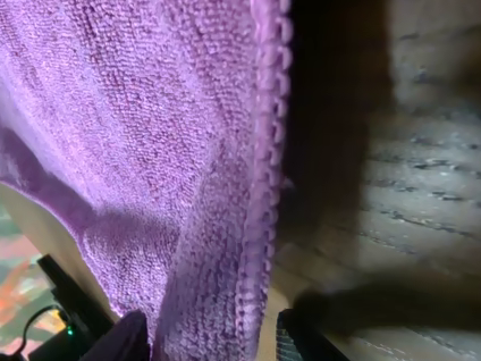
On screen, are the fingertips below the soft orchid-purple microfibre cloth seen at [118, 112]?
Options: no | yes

yes

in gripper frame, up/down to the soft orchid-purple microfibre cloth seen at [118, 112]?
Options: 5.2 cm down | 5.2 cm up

5.2 cm up

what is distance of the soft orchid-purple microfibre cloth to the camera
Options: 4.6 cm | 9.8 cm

9.8 cm

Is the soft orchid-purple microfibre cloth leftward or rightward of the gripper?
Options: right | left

left

